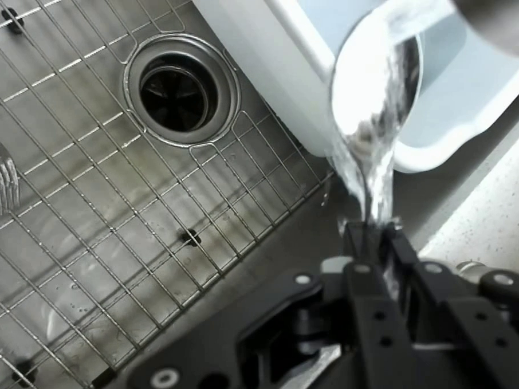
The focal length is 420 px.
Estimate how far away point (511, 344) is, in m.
0.088
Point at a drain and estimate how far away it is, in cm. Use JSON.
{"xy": [181, 81], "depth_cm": 46.7}
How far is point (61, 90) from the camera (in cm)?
40.1
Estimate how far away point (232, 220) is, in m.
0.472
